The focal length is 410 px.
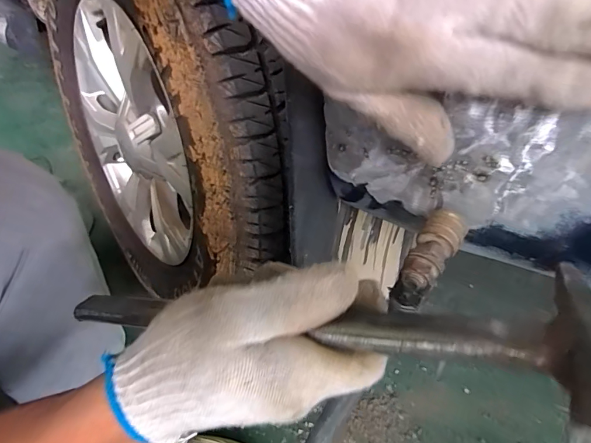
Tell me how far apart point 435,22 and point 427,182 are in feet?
0.346

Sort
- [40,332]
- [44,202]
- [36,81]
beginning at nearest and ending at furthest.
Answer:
1. [44,202]
2. [40,332]
3. [36,81]

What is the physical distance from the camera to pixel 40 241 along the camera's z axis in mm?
288

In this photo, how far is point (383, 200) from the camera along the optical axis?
0.288 m

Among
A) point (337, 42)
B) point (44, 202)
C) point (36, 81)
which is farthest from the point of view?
point (36, 81)

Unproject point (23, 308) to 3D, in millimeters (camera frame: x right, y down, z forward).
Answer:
(-219, 70, 308)

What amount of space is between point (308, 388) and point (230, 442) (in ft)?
1.573

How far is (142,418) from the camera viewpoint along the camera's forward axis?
0.614ft

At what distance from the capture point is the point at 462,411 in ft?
2.284

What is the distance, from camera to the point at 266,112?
0.417m

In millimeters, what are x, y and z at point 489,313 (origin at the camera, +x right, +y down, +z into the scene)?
(419, 201, 900)

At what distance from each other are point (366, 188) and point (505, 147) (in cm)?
9.1

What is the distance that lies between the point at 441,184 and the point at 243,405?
170mm

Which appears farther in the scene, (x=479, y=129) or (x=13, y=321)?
(x=13, y=321)

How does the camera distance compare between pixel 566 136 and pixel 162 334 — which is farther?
pixel 566 136

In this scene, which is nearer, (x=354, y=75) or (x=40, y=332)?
(x=354, y=75)

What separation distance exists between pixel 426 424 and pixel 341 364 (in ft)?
1.936

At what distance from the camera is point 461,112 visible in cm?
22.4

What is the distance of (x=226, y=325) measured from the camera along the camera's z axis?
0.178 m

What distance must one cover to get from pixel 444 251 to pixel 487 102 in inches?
3.23

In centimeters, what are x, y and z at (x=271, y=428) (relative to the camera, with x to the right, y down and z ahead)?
(-3.9, 32.9, 62.4)

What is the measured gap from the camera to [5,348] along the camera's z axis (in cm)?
32.2

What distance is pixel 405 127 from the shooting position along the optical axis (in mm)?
215
